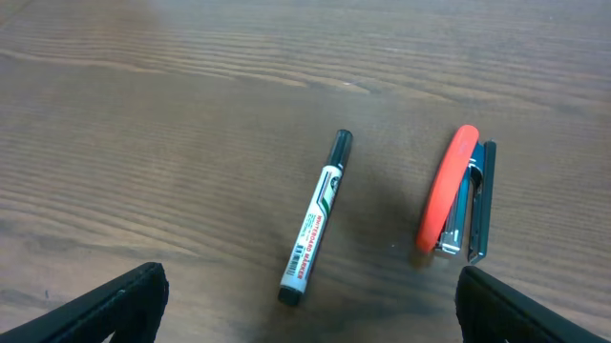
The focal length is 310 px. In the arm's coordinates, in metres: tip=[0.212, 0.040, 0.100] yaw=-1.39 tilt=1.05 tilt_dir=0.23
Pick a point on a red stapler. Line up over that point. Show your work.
Red stapler: pixel (456, 206)
Where the gripper would land: (319, 329)
Gap right in the picture ≈ 0.094 m
Gap up in the picture ≈ 0.072 m
Picture right, in the arm's axes = (cos(yaw), sin(yaw)) = (cos(-1.39), sin(-1.39)) = (0.180, -0.984)
Picture up, in the arm's axes = (-sin(yaw), cos(yaw)) = (0.984, 0.180)
Move = gap right · picture right + gap up · picture up = 0.094 · (0.180, -0.984) + 0.072 · (0.984, 0.180) = (0.088, -0.080) m
New position = tip + move = (0.212, 0.040) + (0.088, -0.080) = (0.300, -0.040) m
Length of the move = √(0.088² + (-0.080)²) = 0.119 m
Already lined up (within 0.02 m)? 0.119 ≥ 0.02, so no
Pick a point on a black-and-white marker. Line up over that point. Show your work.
Black-and-white marker: pixel (315, 221)
Where the gripper would land: (319, 329)
Gap right in the picture ≈ -0.001 m
Gap up in the picture ≈ 0.064 m
Picture right, in the arm's axes = (cos(yaw), sin(yaw)) = (cos(-1.39), sin(-1.39)) = (0.180, -0.984)
Picture up, in the arm's axes = (-sin(yaw), cos(yaw)) = (0.984, 0.180)
Move = gap right · picture right + gap up · picture up = -0.001 · (0.180, -0.984) + 0.064 · (0.984, 0.180) = (0.063, 0.013) m
New position = tip + move = (0.212, 0.040) + (0.063, 0.013) = (0.275, 0.053) m
Length of the move = √(0.063² + 0.013²) = 0.064 m
Already lined up (within 0.02 m)? 0.064 ≥ 0.02, so no
